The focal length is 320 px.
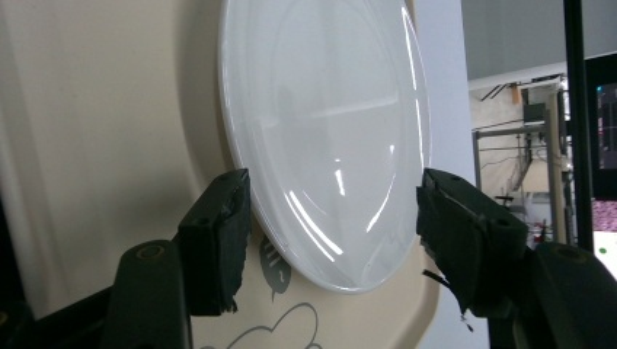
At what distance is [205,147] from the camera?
0.119 meters

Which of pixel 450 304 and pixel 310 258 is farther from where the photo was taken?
pixel 450 304

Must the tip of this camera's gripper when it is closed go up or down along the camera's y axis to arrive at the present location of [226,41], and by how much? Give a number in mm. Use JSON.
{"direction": "up", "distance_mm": 52}

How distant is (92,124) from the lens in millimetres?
91

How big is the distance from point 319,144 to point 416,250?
0.156 meters

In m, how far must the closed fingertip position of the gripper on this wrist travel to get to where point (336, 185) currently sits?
0.069

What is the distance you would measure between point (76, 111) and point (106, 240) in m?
0.038

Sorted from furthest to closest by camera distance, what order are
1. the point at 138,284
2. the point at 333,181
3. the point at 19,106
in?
the point at 333,181, the point at 19,106, the point at 138,284

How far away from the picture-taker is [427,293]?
0.923ft

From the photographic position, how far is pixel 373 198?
20.9cm

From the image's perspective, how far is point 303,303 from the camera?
0.512 feet

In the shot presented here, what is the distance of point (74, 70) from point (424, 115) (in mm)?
233

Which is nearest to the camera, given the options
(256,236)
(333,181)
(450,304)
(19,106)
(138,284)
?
(138,284)

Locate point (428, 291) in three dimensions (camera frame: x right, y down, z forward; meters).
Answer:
(0.108, 0.105, 0.282)

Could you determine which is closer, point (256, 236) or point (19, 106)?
point (19, 106)

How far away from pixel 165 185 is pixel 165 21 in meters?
0.058

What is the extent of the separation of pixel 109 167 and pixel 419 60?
0.239m

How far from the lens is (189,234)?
0.065m

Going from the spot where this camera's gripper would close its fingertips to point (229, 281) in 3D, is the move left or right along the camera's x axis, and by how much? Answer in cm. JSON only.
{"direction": "left", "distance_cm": 2.7}

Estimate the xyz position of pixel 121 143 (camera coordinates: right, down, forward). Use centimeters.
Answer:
(-5.7, -1.0, 9.7)

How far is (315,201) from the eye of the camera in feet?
0.542

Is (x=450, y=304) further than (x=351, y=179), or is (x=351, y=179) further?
(x=450, y=304)

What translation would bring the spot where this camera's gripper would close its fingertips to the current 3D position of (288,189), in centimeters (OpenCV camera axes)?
(-1.8, 0.1, 3.8)

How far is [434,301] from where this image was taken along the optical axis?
0.913ft

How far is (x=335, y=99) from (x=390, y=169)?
2.92 inches

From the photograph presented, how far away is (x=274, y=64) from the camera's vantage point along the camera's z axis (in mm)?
145

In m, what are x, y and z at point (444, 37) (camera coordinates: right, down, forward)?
(0.156, -0.157, 0.360)
